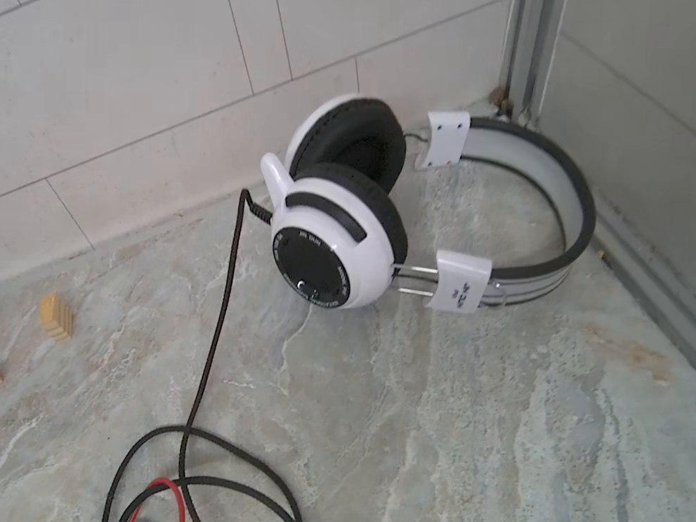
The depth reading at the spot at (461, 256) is 32 centimeters.
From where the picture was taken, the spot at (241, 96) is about 46 centimeters away.
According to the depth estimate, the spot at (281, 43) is 44 centimeters from the camera.
